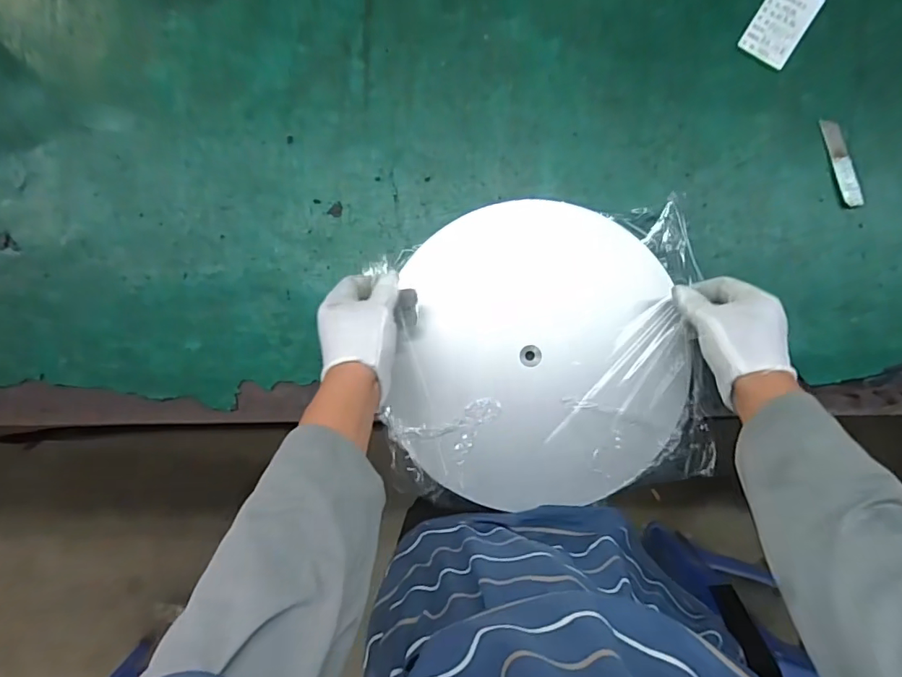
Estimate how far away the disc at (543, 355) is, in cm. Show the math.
Edges: (382, 419), (702, 421)
True size ≈ 34.0 cm
Size in pixels = √((702 - 382)² + (421 - 419)²) = 320 px
Focal length ≈ 500 px
Depth = focal length · true size / size in pixels = 500 · 34.0 / 320 = 53.1 cm
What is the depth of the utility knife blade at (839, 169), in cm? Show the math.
Edges: (826, 120), (856, 207)
True size ≈ 9.8 cm
Size in pixels = √((856 - 826)² + (207 - 120)²) = 92 px
Depth = focal length · true size / size in pixels = 500 · 9.8 / 92 = 53.3 cm
